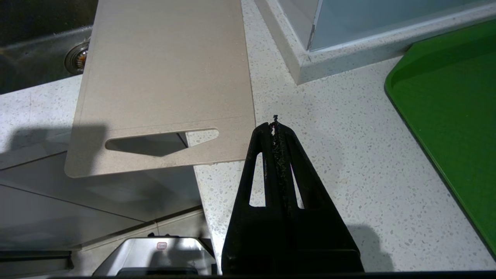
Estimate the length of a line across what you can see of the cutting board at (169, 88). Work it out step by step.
Real size ≈ 25.8 cm
Opposite edges: (80, 88), (250, 88)
Size in pixels = 250 - 80 = 170 px
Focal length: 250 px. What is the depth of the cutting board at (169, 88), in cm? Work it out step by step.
Depth = focal length × real size / size in pixels = 250 × 25.8 / 170 = 37.9 cm
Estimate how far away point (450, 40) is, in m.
0.372
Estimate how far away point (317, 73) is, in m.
0.366
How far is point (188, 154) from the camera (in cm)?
32.4
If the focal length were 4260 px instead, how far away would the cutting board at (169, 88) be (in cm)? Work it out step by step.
Depth = focal length × real size / size in pixels = 4260 × 25.8 / 170 = 646.5 cm
